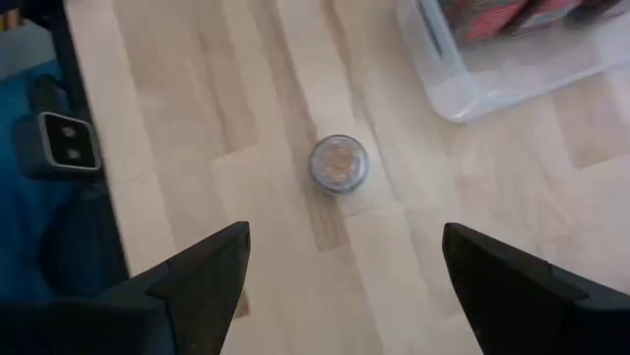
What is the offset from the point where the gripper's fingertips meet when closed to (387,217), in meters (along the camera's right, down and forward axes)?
(0.047, 0.013, 0.148)

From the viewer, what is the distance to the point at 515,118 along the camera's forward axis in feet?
0.837

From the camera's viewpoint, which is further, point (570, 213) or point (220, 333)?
point (570, 213)

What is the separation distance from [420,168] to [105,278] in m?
0.281

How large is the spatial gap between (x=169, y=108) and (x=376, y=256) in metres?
0.216

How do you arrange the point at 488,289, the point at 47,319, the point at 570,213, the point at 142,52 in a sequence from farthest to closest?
1. the point at 142,52
2. the point at 570,213
3. the point at 488,289
4. the point at 47,319

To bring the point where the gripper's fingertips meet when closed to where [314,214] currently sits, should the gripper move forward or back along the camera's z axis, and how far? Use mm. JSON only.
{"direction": "forward", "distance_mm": 152}

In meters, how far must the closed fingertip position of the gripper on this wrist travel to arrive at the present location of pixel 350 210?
0.151

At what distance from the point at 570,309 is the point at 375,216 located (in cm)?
19.8

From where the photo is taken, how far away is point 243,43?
276 mm

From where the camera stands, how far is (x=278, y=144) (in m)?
0.268

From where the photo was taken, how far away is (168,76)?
27.9 cm

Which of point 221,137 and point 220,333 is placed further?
point 221,137

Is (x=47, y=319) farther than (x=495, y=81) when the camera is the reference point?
No

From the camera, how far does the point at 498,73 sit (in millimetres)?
258

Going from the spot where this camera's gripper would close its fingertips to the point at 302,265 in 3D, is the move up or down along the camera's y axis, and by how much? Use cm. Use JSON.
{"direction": "down", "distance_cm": 5.3}

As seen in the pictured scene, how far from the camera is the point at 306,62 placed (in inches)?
10.66

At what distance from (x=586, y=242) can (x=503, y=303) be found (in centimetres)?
23.5

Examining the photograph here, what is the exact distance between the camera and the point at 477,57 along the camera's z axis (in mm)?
261

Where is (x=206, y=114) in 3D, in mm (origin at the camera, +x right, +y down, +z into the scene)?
(-94, -54, 274)

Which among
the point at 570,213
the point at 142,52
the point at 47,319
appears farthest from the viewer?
the point at 142,52

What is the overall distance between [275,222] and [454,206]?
145 mm

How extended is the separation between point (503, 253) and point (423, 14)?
243mm

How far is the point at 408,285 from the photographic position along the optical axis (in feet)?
0.825

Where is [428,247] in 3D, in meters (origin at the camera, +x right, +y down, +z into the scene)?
(0.090, 0.055, 0.253)

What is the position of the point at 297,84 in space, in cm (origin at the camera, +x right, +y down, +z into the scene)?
(-1.5, -7.9, 27.0)

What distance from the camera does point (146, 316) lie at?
0.050 metres
